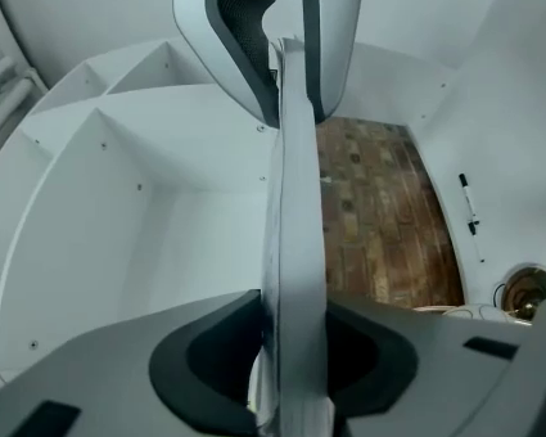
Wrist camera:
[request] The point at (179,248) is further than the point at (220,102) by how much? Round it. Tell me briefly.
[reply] 6 in, approximately.
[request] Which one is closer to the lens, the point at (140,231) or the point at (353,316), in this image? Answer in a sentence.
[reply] The nearer one is the point at (353,316).
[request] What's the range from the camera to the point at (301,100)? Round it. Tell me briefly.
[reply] Depth: 4 in.
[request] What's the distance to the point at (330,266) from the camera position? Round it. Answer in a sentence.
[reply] It's about 17 in away.
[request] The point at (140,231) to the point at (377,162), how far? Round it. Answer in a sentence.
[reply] It comes to 27 in.
